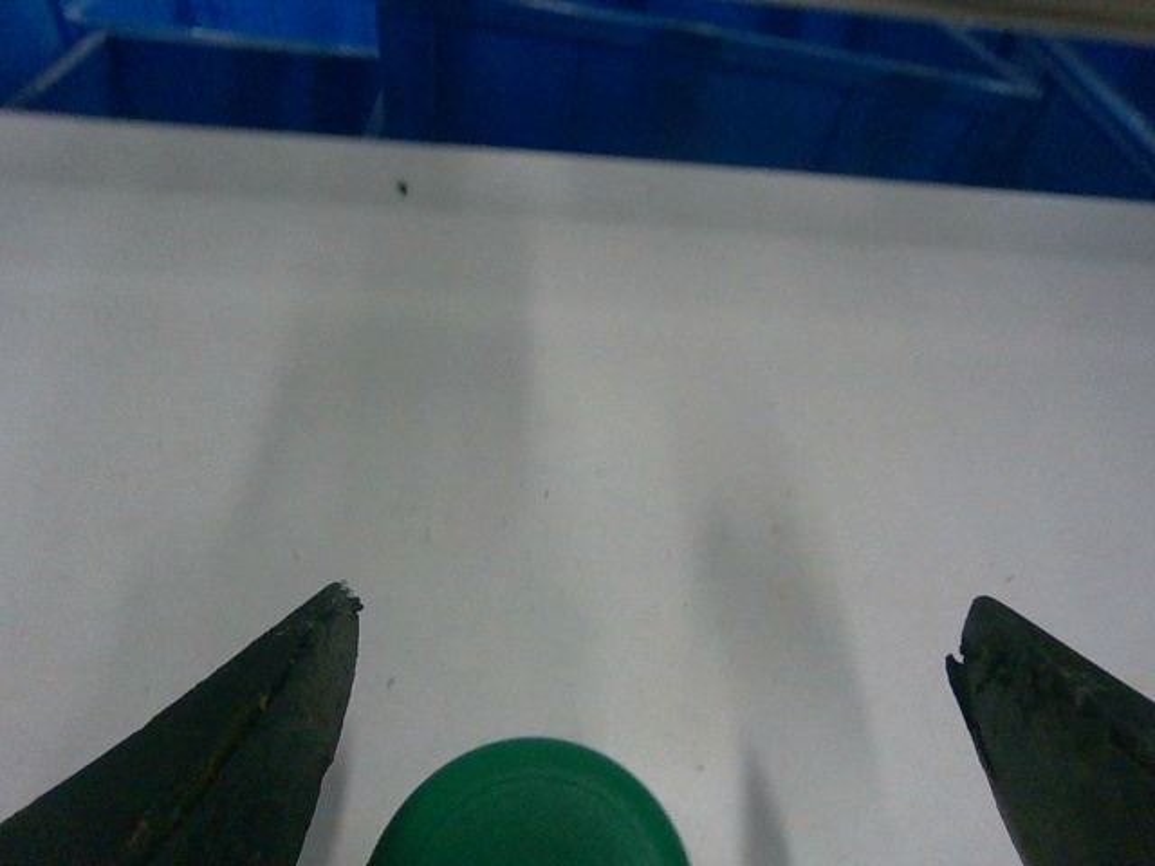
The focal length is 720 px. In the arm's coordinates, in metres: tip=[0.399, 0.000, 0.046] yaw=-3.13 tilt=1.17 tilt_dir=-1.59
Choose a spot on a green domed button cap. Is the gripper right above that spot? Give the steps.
Green domed button cap: pixel (527, 805)
Spot straight below the gripper: (603, 741)
Error right in the image ≈ -0.016 m
Error up in the image ≈ -0.027 m
Image right, in the arm's axes = (cos(yaw), sin(yaw)) = (cos(-3.13), sin(-3.13)) = (-1.000, -0.012)
Image up, in the arm's axes = (-sin(yaw), cos(yaw)) = (0.012, -1.000)
Move = error right · image right + error up · image up = -0.016 · (-1.000, -0.012) + (-0.027) · (0.012, -1.000) = (0.016, 0.027) m
New position = tip + move = (0.399, 0.000) + (0.016, 0.027) = (0.415, 0.027) m
Distance to move = √(0.016² + 0.027²) = 0.031 m
Lined up (within 0.02 m)? 0.031 ≥ 0.02, so no
